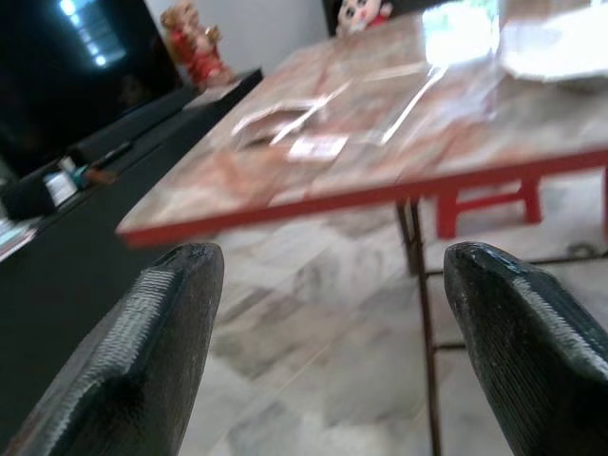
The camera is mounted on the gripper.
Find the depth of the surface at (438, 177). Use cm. About 27.7 cm.
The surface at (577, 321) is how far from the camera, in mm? It's about 61 mm away.
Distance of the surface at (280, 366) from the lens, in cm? Its depth is about 108.7 cm.
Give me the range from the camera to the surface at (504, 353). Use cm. Somewhere near 7.2 cm.
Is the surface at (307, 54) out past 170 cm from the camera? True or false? False.
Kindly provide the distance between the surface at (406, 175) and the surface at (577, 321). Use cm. roughly 23.6 cm
